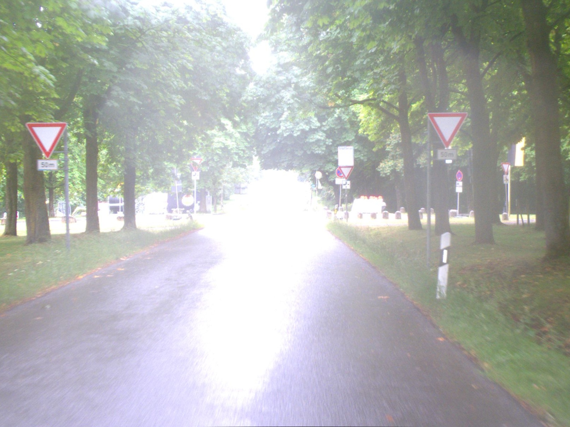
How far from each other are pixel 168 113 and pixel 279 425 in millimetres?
38898

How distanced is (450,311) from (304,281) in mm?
4220

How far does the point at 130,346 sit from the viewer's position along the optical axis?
12090mm

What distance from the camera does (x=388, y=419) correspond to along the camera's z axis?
829 centimetres

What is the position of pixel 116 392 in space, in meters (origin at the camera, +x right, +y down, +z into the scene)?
(-1.28, 1.36, 9.33)

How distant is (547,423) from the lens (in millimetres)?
8715

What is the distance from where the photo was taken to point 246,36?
145ft

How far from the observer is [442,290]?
51.9 ft

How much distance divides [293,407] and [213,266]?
14.8 m

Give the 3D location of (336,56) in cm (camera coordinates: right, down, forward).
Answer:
(180, -549, 4293)

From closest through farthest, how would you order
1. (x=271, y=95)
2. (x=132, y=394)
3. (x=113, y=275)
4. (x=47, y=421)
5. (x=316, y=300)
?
(x=47, y=421)
(x=132, y=394)
(x=316, y=300)
(x=113, y=275)
(x=271, y=95)

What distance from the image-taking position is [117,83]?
4082 cm

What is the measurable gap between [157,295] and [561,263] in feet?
34.1

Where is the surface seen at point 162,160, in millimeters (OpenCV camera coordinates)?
(-5270, -2276, 52686)

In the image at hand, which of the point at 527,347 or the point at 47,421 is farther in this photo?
the point at 527,347

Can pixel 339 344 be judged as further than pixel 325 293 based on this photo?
No

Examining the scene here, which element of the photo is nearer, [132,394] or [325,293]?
[132,394]

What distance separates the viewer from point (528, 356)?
11474mm

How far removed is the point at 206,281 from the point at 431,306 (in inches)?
171

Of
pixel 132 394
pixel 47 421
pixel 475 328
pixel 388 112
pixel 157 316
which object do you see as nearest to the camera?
pixel 47 421

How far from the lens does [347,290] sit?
18.6 metres

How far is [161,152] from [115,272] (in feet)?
93.0

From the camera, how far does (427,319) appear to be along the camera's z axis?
14944mm
